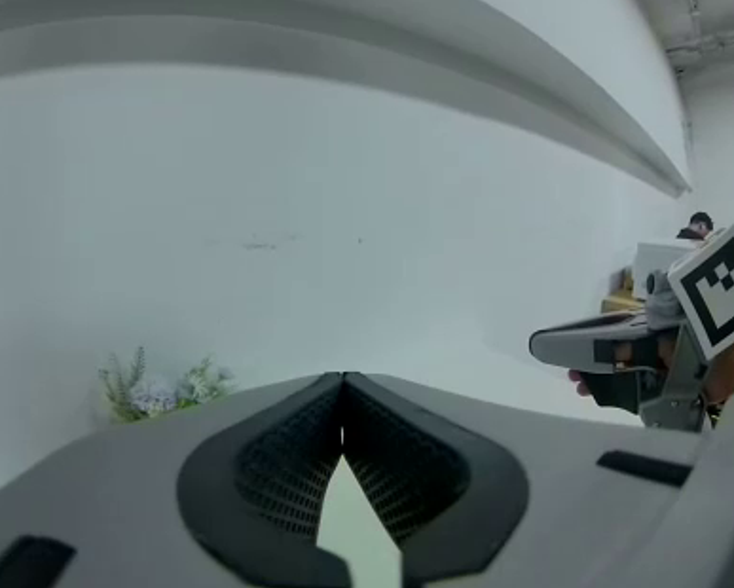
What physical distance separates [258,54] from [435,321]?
612 millimetres

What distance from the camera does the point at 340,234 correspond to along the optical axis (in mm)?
474

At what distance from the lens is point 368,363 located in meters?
0.561

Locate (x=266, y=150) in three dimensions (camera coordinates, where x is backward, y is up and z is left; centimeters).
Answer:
(-38.3, 21.6, 15.4)

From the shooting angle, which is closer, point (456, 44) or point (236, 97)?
point (236, 97)

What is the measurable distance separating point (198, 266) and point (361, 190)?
0.970 ft

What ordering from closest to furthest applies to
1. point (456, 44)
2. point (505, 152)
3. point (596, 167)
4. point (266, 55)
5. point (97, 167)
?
point (97, 167) < point (266, 55) < point (456, 44) < point (505, 152) < point (596, 167)

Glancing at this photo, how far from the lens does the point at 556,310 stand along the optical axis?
898 millimetres

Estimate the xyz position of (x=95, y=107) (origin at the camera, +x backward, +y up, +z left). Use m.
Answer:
(-0.245, 0.246, 0.390)

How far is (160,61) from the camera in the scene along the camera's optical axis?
26.7 centimetres

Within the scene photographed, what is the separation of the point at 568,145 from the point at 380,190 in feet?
2.597

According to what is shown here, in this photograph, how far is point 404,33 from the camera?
431 millimetres

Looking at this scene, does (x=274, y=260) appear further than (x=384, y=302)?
No

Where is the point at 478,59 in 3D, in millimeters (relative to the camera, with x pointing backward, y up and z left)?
(-531, 552, -293)

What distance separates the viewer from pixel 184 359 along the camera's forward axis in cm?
39.9

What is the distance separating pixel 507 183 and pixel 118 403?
90.2 centimetres

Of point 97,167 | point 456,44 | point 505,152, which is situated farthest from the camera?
point 505,152

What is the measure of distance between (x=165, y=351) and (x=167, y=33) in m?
0.500

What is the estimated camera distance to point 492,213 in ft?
2.120

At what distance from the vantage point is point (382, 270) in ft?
1.738

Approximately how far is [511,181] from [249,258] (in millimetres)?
650

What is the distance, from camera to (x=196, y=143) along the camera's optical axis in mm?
332

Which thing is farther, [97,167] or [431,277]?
[431,277]
